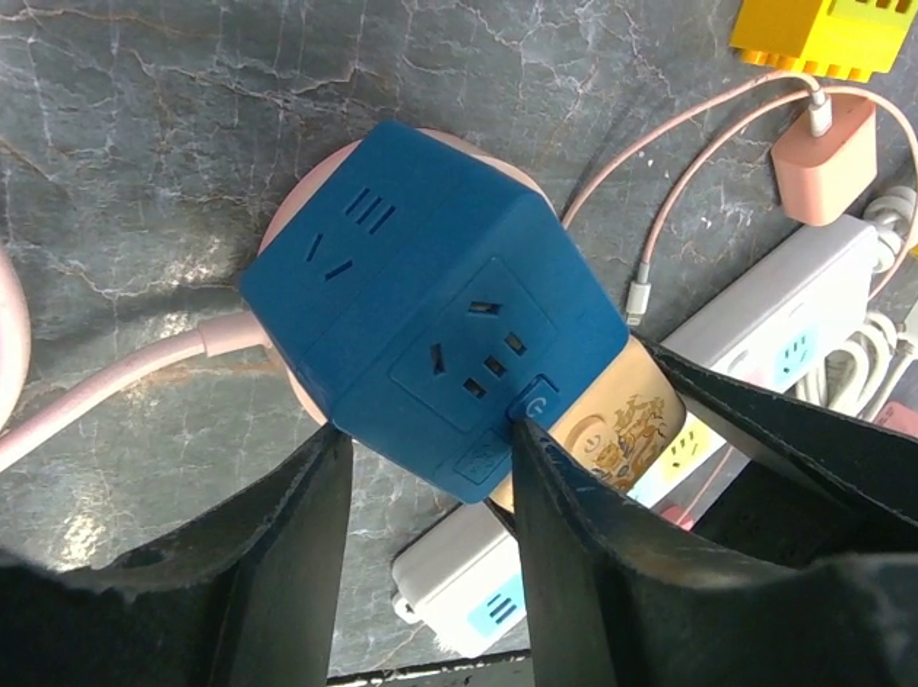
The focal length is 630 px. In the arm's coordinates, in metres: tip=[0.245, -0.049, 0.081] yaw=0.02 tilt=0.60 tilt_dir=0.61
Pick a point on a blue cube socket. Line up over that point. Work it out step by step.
Blue cube socket: at (428, 299)
Spot straight below the gripper: (311, 300)
Error right in the image ~ -0.004 m
Error up in the image ~ 0.039 m
Image right, in the arm's axes = (cos(yaw), sin(yaw)) = (cos(0.02), sin(0.02)) = (1.000, 0.020)
Image up, in the arm's axes = (-sin(yaw), cos(yaw)) = (-0.020, 1.000)
Move = error right * image right + error up * image up = -0.004 * (1.000, 0.020) + 0.039 * (-0.020, 1.000) = (-0.005, 0.039) m
Target = tip + move = (0.245, -0.049) + (-0.005, 0.039) = (0.240, -0.010) m
Distance to move = sqrt((-0.005)**2 + 0.039**2) = 0.039 m
Lined up before moving (within 0.02 m)? 0.039 >= 0.02, so no
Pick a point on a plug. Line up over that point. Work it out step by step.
Plug: at (823, 164)
Spot straight below the gripper: (311, 300)
Error right in the image ~ 0.228 m
Error up in the image ~ 0.018 m
Image right, in the arm's axes = (cos(yaw), sin(yaw)) = (cos(0.02), sin(0.02)) = (1.000, 0.020)
Image up, in the arm's axes = (-sin(yaw), cos(yaw)) = (-0.020, 1.000)
Move = error right * image right + error up * image up = 0.228 * (1.000, 0.020) + 0.018 * (-0.020, 1.000) = (0.228, 0.023) m
Target = tip + move = (0.245, -0.049) + (0.228, 0.023) = (0.473, -0.026) m
Distance to move = sqrt(0.228**2 + 0.023**2) = 0.229 m
Lined up before moving (within 0.02 m)? 0.229 >= 0.02, so no
